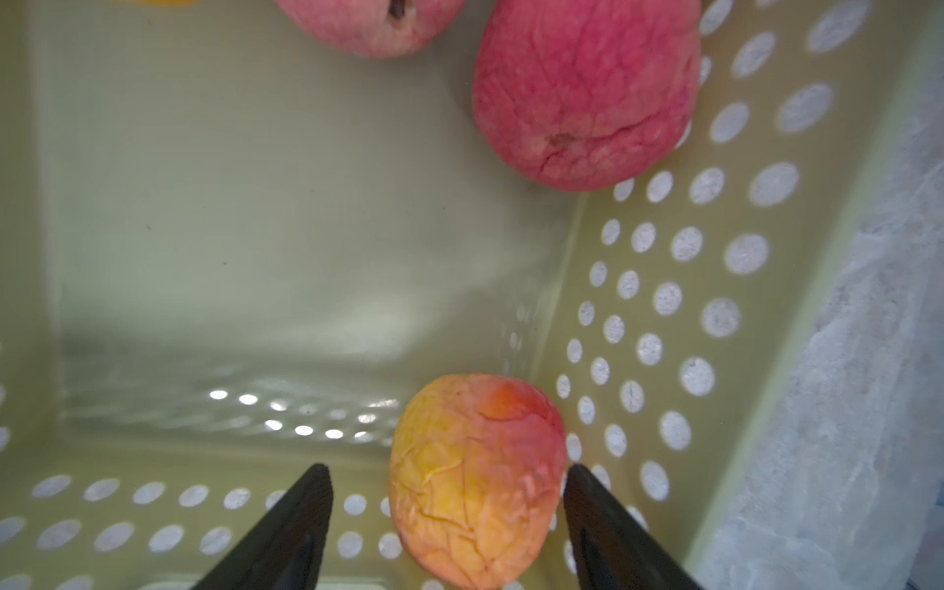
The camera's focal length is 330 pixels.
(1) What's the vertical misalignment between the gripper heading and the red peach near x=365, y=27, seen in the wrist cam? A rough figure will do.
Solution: up 11 centimetres
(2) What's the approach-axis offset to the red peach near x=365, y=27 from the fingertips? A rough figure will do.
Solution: 4 centimetres
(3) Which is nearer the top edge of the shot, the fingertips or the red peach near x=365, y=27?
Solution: the red peach near x=365, y=27
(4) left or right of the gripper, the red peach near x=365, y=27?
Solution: left
